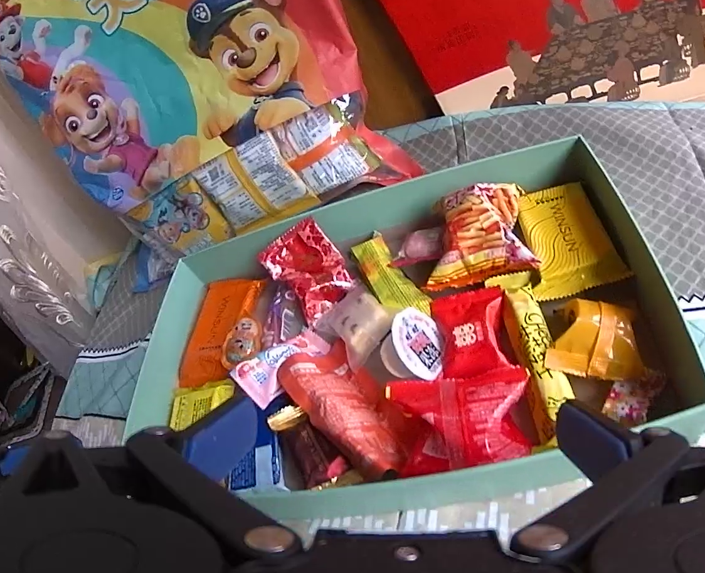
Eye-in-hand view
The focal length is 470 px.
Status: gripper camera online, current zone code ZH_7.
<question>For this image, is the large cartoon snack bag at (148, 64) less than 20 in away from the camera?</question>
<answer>yes</answer>
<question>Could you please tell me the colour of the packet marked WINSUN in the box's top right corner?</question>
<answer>Yellow</answer>
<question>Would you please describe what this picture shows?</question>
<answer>A gripper is positioned over an open box filled with colourful wrapped snacks, with a large cartoon dog bag lying behind it.</answer>
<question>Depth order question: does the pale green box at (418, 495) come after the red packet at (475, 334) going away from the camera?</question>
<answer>no</answer>
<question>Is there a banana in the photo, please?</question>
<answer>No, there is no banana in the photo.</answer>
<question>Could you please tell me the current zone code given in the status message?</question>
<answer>ZH_7</answer>
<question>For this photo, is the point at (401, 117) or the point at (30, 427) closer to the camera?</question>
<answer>the point at (401, 117)</answer>
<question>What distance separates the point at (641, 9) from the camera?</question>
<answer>about 13.4 in</answer>
